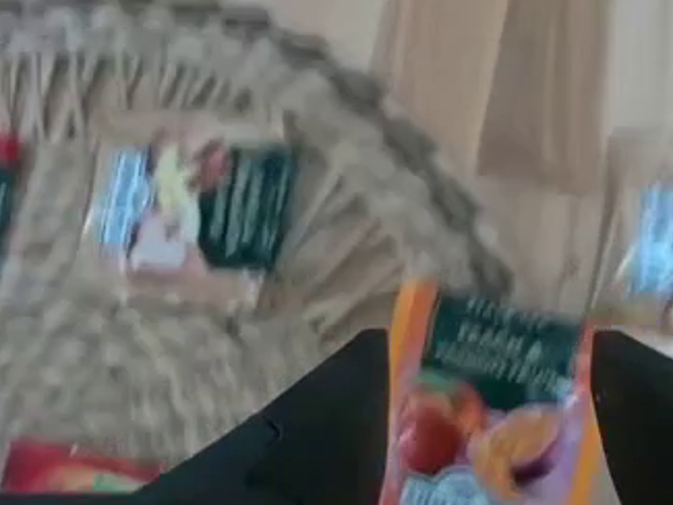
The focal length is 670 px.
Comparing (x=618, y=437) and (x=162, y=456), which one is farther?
(x=162, y=456)

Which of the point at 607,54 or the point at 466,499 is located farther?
the point at 607,54

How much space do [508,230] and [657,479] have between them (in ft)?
0.442

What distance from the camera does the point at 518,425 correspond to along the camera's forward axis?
0.609 ft

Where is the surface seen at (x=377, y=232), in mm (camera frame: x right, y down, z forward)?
(14, -6, 216)

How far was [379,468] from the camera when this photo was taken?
0.309 ft

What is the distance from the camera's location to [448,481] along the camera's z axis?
0.616 feet

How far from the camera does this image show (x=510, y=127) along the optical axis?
0.701 feet

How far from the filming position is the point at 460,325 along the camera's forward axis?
7.74 inches

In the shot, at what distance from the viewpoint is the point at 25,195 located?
257 millimetres

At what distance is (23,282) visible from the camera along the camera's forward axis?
25.0cm

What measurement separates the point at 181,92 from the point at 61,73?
5.2 centimetres

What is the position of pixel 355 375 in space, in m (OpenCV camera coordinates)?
(0.003, 0.016, 0.087)

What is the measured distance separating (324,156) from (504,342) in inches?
3.40

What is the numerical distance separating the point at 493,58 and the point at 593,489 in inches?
5.46

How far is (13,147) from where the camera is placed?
10.40 inches

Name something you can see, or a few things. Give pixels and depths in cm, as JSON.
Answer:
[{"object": "orange tea sachet", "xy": [481, 435], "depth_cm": 18.8}]
